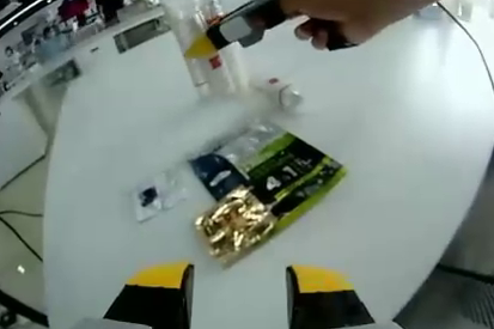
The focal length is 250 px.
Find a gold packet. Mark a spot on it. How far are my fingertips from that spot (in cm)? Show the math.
Where the fingertips would meet: pixel (237, 247), depth ~ 12.4 cm
Gold packet: pixel (238, 221), depth ~ 21.9 cm
Forward = object depth - fingertip depth = 21.9 - 12.4 = 9.5 cm
Right of the fingertips ~ -0.1 cm
Down from the fingertips ~ 1.3 cm
Total distance = sqrt(forward**2 + right**2 + down**2) = sqrt(9.5**2 + (-0.1)**2 + 1.3**2) = 9.6 cm
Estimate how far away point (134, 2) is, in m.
2.963
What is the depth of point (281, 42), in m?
0.571
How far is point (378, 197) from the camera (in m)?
0.207
